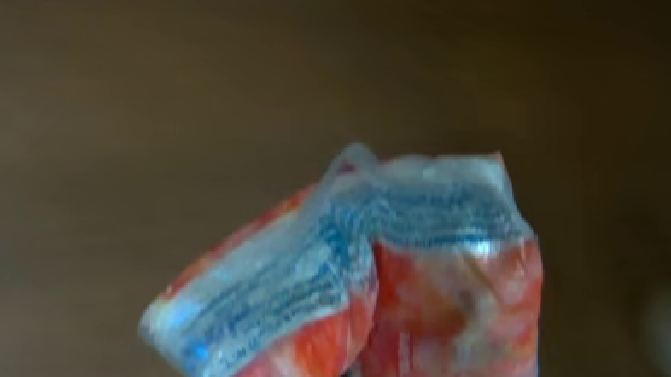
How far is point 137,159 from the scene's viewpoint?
0.255 metres

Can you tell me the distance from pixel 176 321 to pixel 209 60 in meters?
0.225

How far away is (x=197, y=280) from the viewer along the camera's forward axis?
0.257 ft

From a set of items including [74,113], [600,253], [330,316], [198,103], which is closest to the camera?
[330,316]

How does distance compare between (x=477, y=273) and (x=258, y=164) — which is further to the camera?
(x=258, y=164)

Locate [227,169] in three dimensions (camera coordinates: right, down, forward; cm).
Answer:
(-5.4, -0.9, 27.1)

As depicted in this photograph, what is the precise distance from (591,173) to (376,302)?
316 mm

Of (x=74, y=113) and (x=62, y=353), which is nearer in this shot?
(x=62, y=353)

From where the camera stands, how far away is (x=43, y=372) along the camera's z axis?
0.733ft

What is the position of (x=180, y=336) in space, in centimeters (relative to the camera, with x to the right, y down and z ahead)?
(-2.1, 2.0, 7.3)

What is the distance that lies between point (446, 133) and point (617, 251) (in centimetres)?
13.4

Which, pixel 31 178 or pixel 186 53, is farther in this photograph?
pixel 186 53

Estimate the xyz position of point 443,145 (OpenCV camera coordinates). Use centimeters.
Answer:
(6.0, -2.4, 32.2)

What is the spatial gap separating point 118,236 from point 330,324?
19.7 centimetres

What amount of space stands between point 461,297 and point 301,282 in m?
0.027

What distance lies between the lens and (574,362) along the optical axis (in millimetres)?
329

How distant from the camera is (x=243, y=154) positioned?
0.904ft

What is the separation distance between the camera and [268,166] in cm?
28.0

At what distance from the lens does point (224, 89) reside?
278mm

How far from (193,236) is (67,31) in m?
0.116

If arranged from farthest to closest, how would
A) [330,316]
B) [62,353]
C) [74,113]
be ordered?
[74,113] > [62,353] > [330,316]

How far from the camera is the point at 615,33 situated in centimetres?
39.5

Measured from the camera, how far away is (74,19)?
0.256 meters
